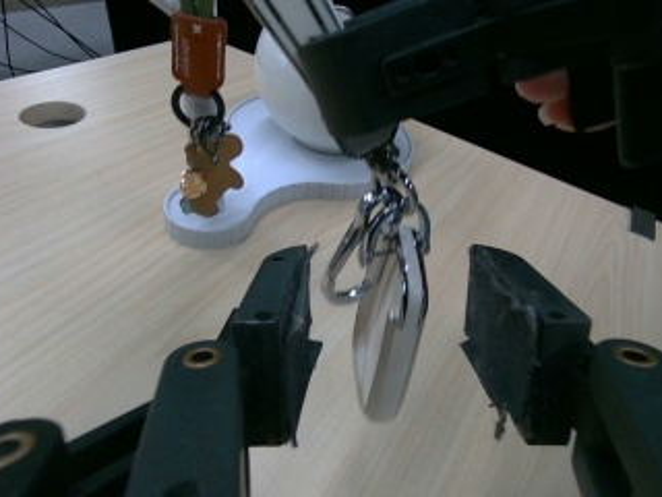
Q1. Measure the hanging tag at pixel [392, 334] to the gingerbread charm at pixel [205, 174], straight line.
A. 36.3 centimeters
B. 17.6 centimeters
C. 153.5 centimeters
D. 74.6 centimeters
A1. B. 17.6 centimeters

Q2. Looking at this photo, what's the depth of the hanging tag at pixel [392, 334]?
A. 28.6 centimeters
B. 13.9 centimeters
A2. B. 13.9 centimeters

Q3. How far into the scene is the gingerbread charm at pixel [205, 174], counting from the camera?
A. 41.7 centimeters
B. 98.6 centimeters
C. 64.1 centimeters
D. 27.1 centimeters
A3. D. 27.1 centimeters

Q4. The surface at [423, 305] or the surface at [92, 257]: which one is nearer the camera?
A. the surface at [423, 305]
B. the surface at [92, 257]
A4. A. the surface at [423, 305]

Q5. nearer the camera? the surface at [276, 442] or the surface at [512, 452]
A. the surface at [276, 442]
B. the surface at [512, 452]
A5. A. the surface at [276, 442]

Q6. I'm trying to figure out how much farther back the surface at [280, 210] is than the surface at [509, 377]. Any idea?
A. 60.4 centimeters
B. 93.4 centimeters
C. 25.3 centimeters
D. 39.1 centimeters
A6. C. 25.3 centimeters

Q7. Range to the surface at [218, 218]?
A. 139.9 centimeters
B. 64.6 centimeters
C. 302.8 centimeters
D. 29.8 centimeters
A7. D. 29.8 centimeters

